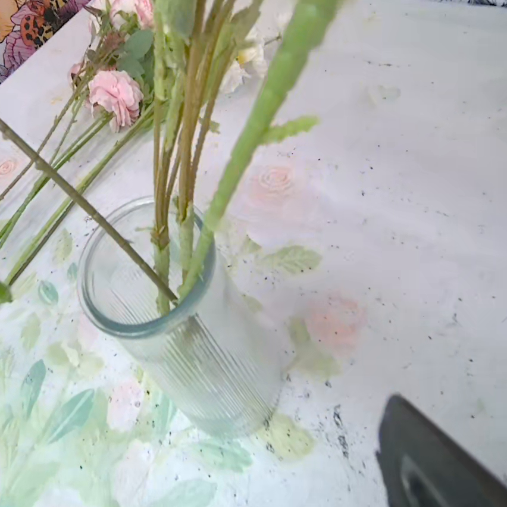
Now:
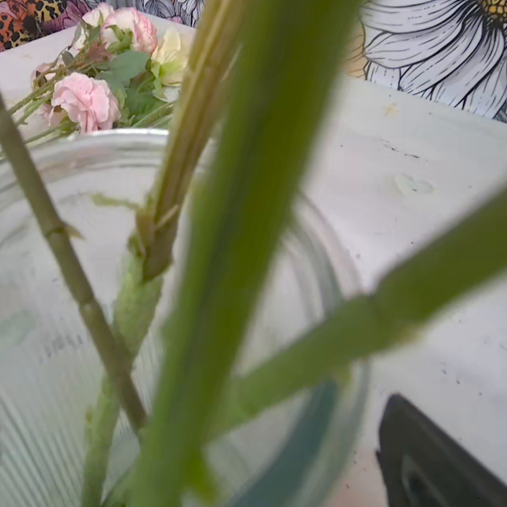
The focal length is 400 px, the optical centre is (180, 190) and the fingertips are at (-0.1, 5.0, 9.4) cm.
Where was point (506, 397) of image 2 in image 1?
[434, 245]
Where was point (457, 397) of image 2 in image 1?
[400, 253]
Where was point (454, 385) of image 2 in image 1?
[399, 245]
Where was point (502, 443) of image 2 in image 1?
[425, 276]
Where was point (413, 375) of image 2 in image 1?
[372, 245]
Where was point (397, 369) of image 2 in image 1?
[361, 243]
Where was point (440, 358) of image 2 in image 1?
[392, 229]
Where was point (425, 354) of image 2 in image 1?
[381, 228]
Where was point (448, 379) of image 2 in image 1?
[396, 242]
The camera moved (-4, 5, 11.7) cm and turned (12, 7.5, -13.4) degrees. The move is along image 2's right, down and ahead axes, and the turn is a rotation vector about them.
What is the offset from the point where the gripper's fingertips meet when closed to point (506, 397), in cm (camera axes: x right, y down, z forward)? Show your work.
In image 1: (434, 245)
Lens distortion: small
Without the rotation = (434, 245) rotated by (-12, -7.5, 13.4) degrees = (351, 379)
Parallax in x = 351 - 506 = -155 px
Pixels from centre = 351 - 180 = 171 px
Depth = (focal length * move right - pixels from centre * move ahead) / parallax = (400 * (-4) - 171 * 11.7) / (-155) = (-1600 - 2000.7) / (-155) = -3600.7 / (-155) = 23.2 cm
Right of the camera: about 19.0 cm
Down from the camera: about 11.2 cm
Offset = (right, down, depth) - fingertips = (19.0, 11.2, 23.2) - (-0.1, 5.0, 9.4) = (19.1, 6.2, 13.8) cm
Is that point where the fingertips would close? no
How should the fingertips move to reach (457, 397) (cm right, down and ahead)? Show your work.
In image 1: (400, 253)
Lens distortion: small
Without the rotation = (400, 253) rotated by (-12, -7.5, 13.4) degrees = (319, 381)
Parallax in x = 319 - 457 = -138 px
Pixels from centre = 319 - 180 = 139 px
Depth = (focal length * move right - pixels from centre * move ahead) / parallax = (400 * (-4) - 139 * 11.7) / (-138) = (-1600 - 1626.3) / (-138) = -3226.3 / (-138) = 23.4 cm
Right of the camera: about 16.3 cm
Down from the camera: about 11.3 cm
Offset = (right, down, depth) - fingertips = (16.3, 11.3, 23.4) - (-0.1, 5.0, 9.4) = (16.4, 6.3, 14.0) cm
Is that point where the fingertips would close? no
